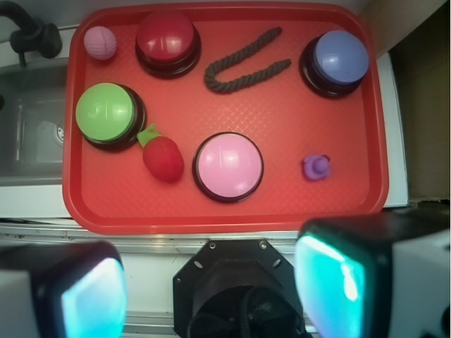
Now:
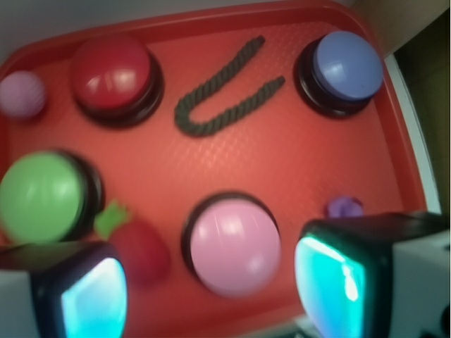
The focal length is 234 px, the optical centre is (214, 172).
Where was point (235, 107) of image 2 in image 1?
[249, 76]
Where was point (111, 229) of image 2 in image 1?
[147, 143]
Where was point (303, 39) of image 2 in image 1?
[313, 33]
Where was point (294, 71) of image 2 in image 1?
[300, 57]
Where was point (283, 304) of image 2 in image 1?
[257, 223]
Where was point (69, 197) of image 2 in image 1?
[124, 114]
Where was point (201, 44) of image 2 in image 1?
[233, 26]
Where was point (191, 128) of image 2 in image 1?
[214, 85]
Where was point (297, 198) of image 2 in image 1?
[282, 150]
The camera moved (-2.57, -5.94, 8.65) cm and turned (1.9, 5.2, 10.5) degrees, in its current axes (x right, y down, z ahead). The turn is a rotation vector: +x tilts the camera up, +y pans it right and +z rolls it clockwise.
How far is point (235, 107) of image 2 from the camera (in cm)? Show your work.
Same point in image 1: (249, 76)
Lens distortion: small
With the camera's turn undone = (249, 76) rotated by (-1.9, -5.2, -10.5) degrees = (210, 83)
Parallax in x = 210 − 235 = -25 px
Pixels from centre = 210 − 214 = -4 px
Depth = (focal length × move right − pixels from centre × move ahead) ÷ parallax = (234 × (-2.57) − (-4) × 8.65) ÷ (-25) = (-601.38 − (-34.6)) ÷ (-25) = -566.78 ÷ (-25) = 22.7 cm
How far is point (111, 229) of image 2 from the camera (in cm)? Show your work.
Same point in image 1: (147, 143)
Lens distortion: small
With the camera's turn undone = (147, 143) rotated by (-1.9, -5.2, -10.5) degrees = (120, 165)
Parallax in y = 165 − 229 = -64 px
Pixels from centre = 165 − 172 = -7 px
Depth = (focal length × move down − pixels from centre × move ahead) ÷ parallax = (234 × (-5.94) − (-7) × 8.65) ÷ (-64) = (-1389.96 − (-60.55)) ÷ (-64) = -1329.41 ÷ (-64) = 20.8 cm
